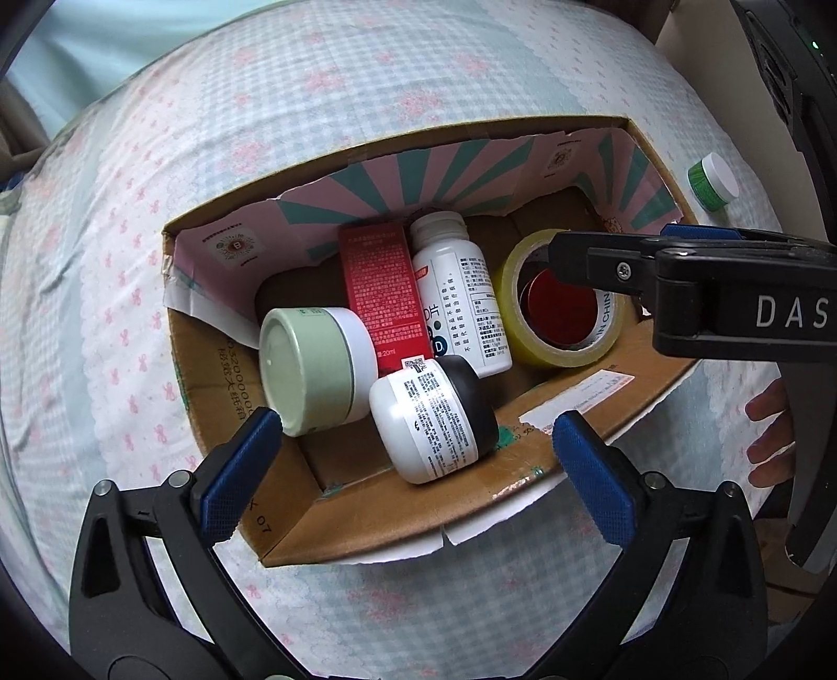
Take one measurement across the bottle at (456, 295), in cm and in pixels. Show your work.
Actual size ≈ 4.3 cm
Endpoints: (422, 305), (491, 286)
Apparent size = √((491 - 422)² + (305 - 286)²) = 72 px
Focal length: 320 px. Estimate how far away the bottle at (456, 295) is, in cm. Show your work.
Distance from the camera = focal length × actual size / apparent size = 320 × 4.3 / 72 = 19.1 cm
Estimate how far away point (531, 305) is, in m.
0.195
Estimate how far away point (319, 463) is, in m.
0.197
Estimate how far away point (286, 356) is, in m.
0.149
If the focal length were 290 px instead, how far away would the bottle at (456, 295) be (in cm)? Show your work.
Distance from the camera = focal length × actual size / apparent size = 290 × 4.3 / 72 = 17.3 cm
